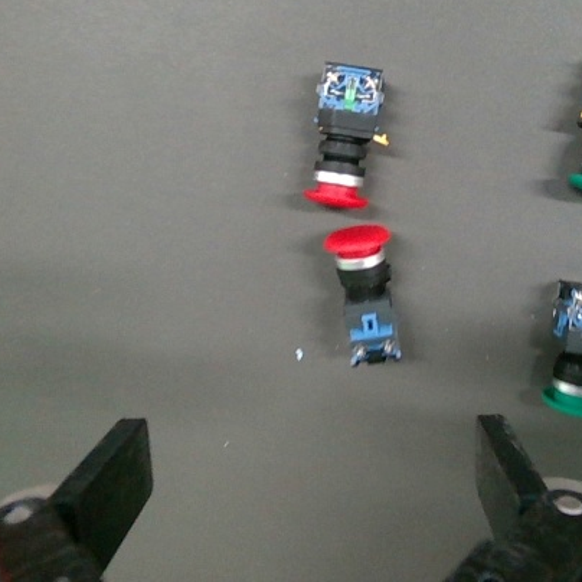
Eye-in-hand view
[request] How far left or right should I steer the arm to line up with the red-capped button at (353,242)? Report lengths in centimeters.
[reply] 1.2 cm right
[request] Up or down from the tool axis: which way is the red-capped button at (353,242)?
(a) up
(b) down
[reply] a
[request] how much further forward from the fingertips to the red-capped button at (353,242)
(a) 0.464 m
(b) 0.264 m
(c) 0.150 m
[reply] c
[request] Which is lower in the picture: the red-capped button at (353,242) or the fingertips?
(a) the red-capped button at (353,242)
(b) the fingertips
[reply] b
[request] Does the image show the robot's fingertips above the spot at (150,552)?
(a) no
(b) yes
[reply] b
